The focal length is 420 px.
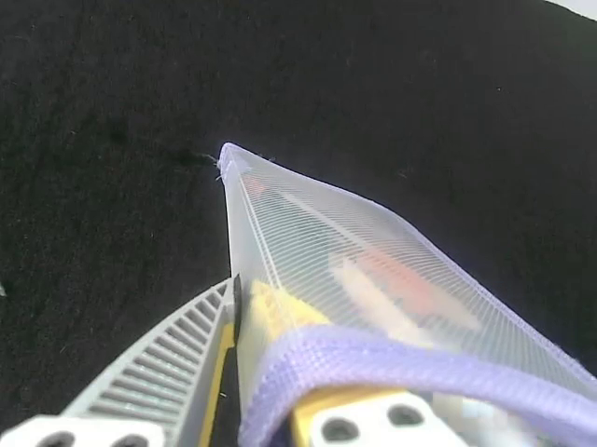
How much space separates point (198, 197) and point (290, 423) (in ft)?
0.664

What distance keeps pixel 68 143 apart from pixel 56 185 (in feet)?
0.089

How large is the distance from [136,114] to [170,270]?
0.337ft

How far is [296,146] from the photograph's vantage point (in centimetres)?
29.6

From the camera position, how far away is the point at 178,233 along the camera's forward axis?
0.263 meters

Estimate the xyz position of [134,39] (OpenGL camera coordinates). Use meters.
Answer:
(-0.101, 0.118, -0.282)

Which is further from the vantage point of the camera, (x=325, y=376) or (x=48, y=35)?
(x=48, y=35)

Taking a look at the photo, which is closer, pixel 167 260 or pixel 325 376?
pixel 325 376

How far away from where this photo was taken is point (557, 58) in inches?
14.48

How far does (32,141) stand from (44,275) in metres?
0.080

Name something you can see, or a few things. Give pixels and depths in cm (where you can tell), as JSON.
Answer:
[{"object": "black bench", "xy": [112, 112], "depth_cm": 26.9}, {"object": "purple edge band", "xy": [392, 368]}, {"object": "pouch", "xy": [374, 269]}]

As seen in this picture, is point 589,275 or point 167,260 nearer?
point 167,260

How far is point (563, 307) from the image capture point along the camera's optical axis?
1.050ft

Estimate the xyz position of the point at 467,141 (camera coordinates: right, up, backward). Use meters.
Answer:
(0.140, 0.059, -0.330)

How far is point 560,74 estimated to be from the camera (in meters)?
0.366

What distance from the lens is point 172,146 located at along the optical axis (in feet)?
0.898

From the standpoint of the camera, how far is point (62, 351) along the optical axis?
0.766 ft

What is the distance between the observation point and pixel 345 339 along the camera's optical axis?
99mm
